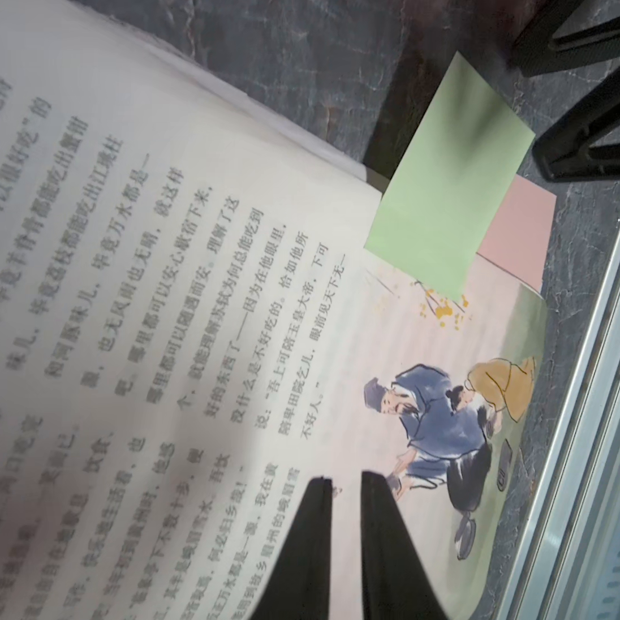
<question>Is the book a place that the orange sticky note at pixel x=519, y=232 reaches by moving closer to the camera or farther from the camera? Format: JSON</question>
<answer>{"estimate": "closer"}</answer>
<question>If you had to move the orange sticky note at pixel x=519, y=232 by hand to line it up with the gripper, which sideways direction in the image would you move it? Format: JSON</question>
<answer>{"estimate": "left"}</answer>
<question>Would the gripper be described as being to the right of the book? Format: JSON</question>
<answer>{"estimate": true}</answer>
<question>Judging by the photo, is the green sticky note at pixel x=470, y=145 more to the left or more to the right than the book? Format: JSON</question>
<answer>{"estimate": "right"}</answer>
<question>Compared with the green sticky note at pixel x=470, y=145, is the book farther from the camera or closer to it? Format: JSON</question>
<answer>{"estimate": "closer"}</answer>
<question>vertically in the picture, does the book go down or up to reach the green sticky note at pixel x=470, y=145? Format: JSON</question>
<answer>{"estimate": "up"}</answer>
